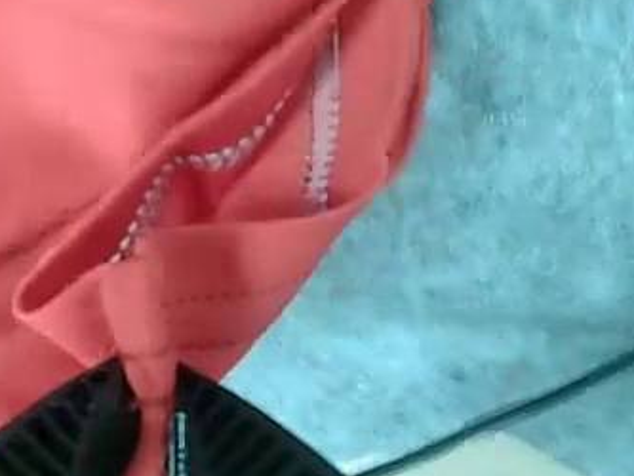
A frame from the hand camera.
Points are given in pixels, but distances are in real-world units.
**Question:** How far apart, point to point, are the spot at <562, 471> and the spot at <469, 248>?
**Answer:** 8.2 cm

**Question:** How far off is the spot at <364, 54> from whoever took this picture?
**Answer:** 16.5 cm

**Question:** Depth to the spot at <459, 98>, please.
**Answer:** 18.8 cm

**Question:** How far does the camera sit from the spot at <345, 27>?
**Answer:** 16.3 cm

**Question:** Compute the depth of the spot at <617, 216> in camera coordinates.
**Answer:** 20.7 cm

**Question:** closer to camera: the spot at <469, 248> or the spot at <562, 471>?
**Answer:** The spot at <469, 248>

